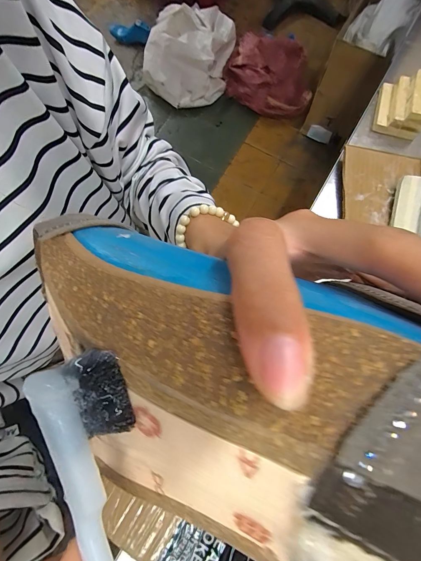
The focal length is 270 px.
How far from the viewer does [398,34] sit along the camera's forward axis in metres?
0.91

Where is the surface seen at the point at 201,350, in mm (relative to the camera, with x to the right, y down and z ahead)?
(-2, 18, 71)

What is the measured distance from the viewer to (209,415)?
6.7 cm

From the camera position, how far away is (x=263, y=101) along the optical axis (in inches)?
53.44

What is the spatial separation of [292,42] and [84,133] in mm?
1615

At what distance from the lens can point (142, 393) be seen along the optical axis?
75 mm

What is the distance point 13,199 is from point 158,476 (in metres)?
0.19

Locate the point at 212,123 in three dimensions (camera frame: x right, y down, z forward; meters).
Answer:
(0.010, -0.789, 1.376)

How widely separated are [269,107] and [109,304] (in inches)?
62.29

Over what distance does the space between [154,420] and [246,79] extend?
1.65 meters

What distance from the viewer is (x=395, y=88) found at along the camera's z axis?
1.460ft

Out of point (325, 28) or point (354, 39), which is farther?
point (325, 28)

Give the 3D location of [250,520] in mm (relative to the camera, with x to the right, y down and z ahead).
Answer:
(10, 60, 70)

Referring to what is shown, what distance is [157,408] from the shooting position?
7.4 centimetres

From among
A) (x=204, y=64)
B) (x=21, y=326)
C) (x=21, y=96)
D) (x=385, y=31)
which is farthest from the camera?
(x=204, y=64)

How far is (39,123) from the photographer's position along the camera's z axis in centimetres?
17.6

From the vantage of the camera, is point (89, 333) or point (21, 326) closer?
point (89, 333)

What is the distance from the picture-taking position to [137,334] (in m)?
0.08

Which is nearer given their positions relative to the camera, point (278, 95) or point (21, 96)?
point (21, 96)

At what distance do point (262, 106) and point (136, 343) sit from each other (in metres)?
1.59

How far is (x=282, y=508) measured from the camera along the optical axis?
0.203 feet

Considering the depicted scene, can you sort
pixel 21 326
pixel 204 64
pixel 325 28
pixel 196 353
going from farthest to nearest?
1. pixel 325 28
2. pixel 204 64
3. pixel 21 326
4. pixel 196 353

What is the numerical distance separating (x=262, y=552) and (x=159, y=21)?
75.81 inches
